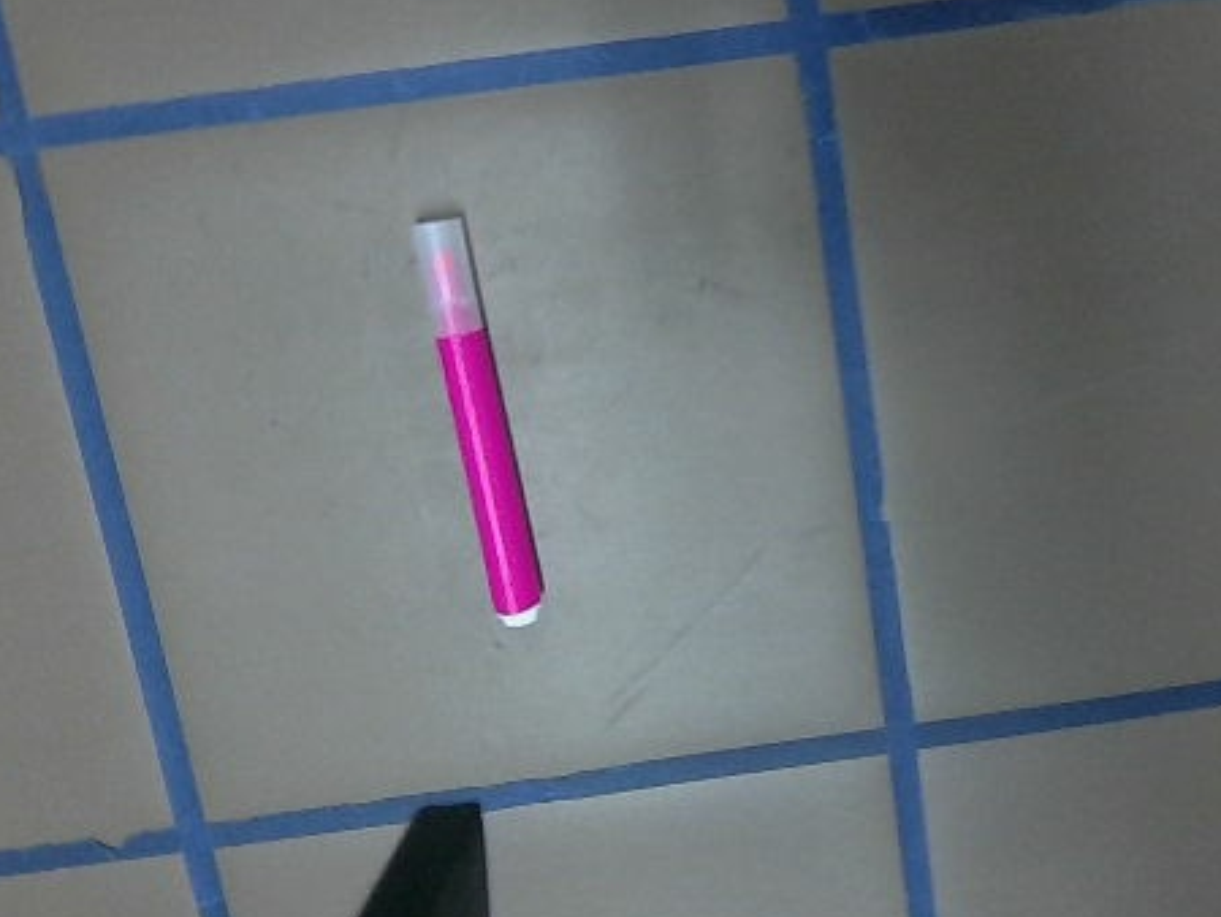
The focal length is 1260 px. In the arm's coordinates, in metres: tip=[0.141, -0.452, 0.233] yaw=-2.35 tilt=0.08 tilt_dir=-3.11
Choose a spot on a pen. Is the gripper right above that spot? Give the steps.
Pen: at (440, 240)
Going straight down, the gripper lands at: (763, 421)
Offset right in the image ≈ -0.098 m
Offset up in the image ≈ 0.062 m
Image right, in the arm's axes = (cos(yaw), sin(yaw)) = (cos(-2.35), sin(-2.35)) = (-0.703, -0.711)
Image up, in the arm's axes = (-sin(yaw), cos(yaw)) = (0.711, -0.703)
Move = offset right × image right + offset up × image up = -0.098 × (-0.703, -0.711) + 0.062 × (0.711, -0.703) = (0.113, 0.026) m
Goal = tip + move = (0.141, -0.452) + (0.113, 0.026) = (0.254, -0.426) m
Length of the move = √(0.113² + 0.026²) = 0.116 m
Lined up (within 0.02 m)? 0.116 ≥ 0.02, so no
